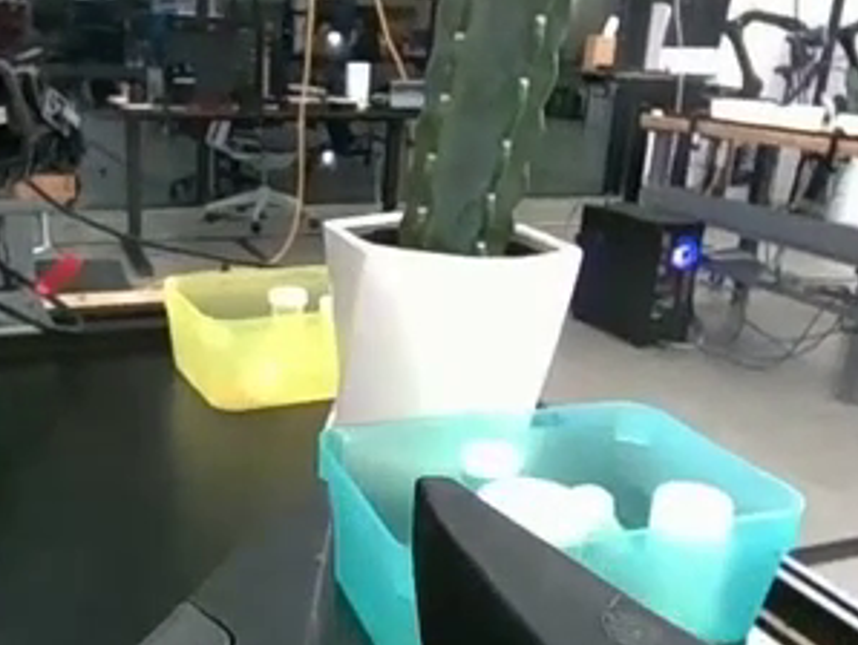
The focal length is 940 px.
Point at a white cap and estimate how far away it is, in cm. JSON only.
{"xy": [692, 508], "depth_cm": 38.3}
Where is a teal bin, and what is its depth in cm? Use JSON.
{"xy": [623, 447], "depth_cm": 47.3}
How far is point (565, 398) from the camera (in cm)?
286.3
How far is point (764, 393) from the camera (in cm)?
294.9
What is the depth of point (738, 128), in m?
3.12
